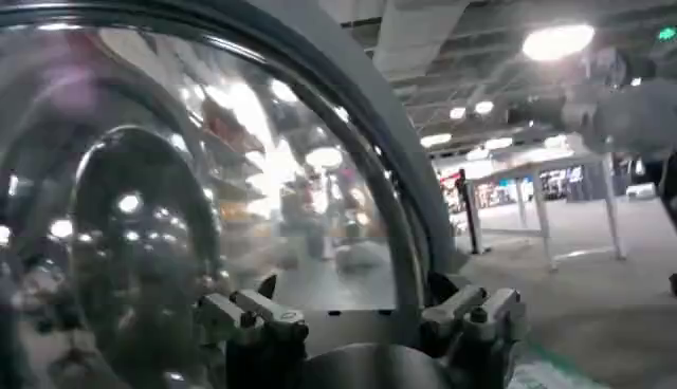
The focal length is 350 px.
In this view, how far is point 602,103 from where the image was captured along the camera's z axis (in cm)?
50.7
